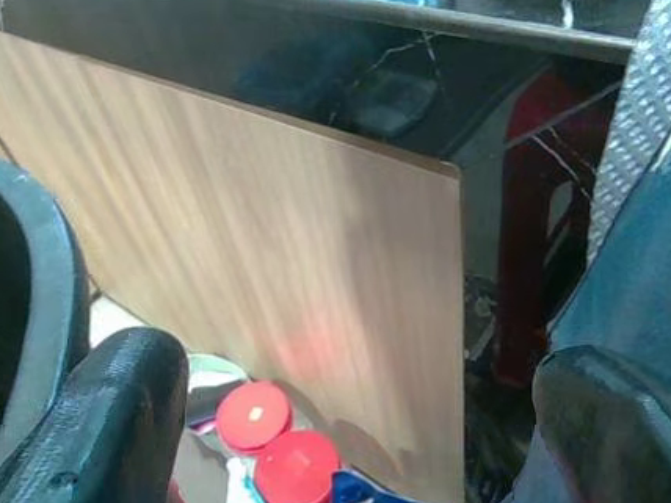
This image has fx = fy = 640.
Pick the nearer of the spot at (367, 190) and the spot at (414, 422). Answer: spot at (367, 190)
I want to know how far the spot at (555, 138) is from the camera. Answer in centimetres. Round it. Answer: 34
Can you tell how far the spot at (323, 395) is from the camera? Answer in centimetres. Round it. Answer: 88
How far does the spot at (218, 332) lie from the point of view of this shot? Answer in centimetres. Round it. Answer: 103
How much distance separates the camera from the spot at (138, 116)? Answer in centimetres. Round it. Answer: 68
